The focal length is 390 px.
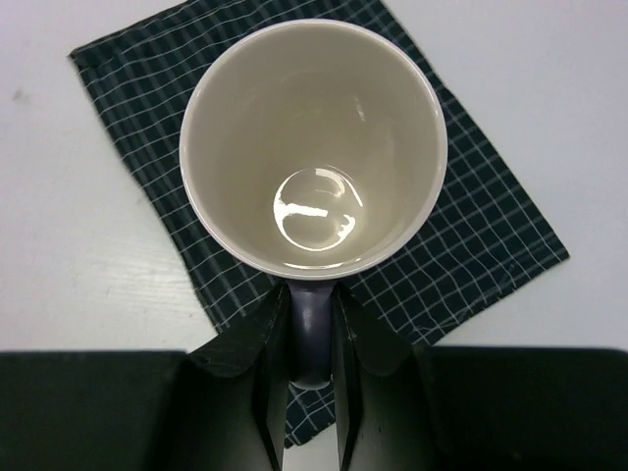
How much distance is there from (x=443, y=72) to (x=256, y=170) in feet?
1.057

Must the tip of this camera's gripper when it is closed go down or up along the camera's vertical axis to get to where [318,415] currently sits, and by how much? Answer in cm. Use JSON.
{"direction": "down", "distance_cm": 12.0}

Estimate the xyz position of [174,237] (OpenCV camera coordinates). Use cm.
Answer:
(-11.4, 0.3, 32.3)

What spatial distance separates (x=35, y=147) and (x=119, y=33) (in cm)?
13.5

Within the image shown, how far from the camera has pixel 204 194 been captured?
0.114 metres

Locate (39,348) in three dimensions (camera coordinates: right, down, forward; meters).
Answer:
(-0.212, 0.090, 0.298)

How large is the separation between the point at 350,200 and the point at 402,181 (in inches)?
1.42

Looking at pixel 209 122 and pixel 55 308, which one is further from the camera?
pixel 55 308

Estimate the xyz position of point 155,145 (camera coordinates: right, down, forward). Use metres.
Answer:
(-0.138, -0.079, 0.343)

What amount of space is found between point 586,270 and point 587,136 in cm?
14.0

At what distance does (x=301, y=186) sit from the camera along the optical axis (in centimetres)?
16.8

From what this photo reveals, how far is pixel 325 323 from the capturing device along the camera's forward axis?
123 millimetres

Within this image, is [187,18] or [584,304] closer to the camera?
[584,304]

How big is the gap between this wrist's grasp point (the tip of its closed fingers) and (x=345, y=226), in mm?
32

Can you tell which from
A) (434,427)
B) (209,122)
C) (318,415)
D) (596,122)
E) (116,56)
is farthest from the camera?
(596,122)

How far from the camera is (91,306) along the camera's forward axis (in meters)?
0.310

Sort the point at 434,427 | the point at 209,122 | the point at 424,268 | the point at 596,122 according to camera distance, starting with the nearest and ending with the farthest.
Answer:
the point at 434,427, the point at 209,122, the point at 424,268, the point at 596,122

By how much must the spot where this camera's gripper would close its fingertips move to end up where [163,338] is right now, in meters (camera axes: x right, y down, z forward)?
(-0.118, 0.063, 0.159)

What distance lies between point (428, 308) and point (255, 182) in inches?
9.00

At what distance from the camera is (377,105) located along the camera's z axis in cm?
13.2

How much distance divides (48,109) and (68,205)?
0.319 feet

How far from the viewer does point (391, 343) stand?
0.083m

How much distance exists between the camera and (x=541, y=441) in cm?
2.9

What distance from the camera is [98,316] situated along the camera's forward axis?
1.011 feet

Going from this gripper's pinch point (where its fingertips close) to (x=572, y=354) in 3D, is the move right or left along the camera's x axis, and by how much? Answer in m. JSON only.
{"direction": "right", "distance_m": 0.023}

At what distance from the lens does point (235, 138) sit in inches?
5.32
